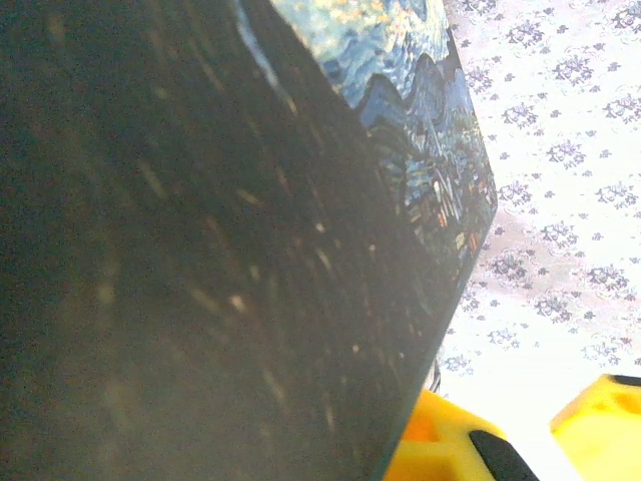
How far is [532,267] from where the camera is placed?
23.56 inches

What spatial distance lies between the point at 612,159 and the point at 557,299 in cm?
21.1

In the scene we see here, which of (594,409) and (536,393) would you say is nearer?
(594,409)

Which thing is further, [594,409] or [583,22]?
[583,22]

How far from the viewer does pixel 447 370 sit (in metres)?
0.672

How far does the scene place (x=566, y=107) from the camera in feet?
1.833

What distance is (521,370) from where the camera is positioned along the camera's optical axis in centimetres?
61.8

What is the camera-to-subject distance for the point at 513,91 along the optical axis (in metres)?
0.588

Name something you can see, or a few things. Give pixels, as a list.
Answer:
- box (200,250)

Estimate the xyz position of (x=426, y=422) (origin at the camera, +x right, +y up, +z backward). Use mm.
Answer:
(17, -30, -65)

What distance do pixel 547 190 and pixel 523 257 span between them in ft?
0.344

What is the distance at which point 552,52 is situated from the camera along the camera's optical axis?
22.04 inches

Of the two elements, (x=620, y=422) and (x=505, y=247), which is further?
(x=505, y=247)

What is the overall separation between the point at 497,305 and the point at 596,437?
51.8 centimetres

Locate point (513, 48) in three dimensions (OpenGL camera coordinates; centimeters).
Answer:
(28.1, 28.8, -58.2)

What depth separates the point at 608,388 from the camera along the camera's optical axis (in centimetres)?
15.0

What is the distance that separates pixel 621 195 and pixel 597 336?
0.668ft

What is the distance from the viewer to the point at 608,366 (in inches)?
22.22
